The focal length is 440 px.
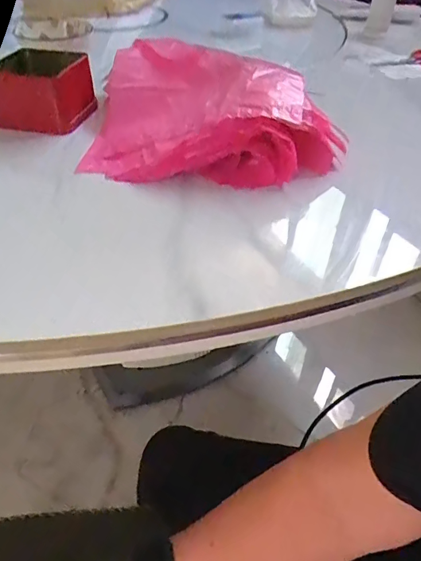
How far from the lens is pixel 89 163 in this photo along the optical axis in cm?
45.9

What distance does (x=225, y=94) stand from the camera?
44.0cm

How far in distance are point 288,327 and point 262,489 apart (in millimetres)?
115

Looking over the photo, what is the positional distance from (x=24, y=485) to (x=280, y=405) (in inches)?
22.35

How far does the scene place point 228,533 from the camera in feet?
1.021

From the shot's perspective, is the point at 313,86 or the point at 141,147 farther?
the point at 313,86

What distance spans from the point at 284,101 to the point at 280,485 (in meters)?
0.330

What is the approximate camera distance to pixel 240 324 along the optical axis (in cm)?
31.1

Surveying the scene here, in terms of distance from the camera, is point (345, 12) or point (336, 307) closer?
point (336, 307)

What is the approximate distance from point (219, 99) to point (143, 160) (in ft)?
0.323

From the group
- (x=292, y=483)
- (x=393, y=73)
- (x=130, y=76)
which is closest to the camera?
(x=292, y=483)

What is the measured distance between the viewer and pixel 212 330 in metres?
0.307

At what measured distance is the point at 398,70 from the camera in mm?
704

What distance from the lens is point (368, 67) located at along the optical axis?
0.707 metres

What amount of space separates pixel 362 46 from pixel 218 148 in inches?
20.10

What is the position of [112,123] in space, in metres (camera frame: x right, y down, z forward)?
(-0.112, -0.181, 0.504)

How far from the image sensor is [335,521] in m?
0.296

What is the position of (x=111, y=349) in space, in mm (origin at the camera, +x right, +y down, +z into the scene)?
(-67, 47, 299)

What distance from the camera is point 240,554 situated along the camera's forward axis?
30.9cm

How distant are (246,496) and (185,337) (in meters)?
0.123

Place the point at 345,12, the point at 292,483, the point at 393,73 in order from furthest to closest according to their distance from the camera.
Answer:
1. the point at 345,12
2. the point at 393,73
3. the point at 292,483

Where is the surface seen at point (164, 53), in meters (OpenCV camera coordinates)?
(-0.054, -0.271, 0.523)

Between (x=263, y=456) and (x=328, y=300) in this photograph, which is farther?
(x=263, y=456)
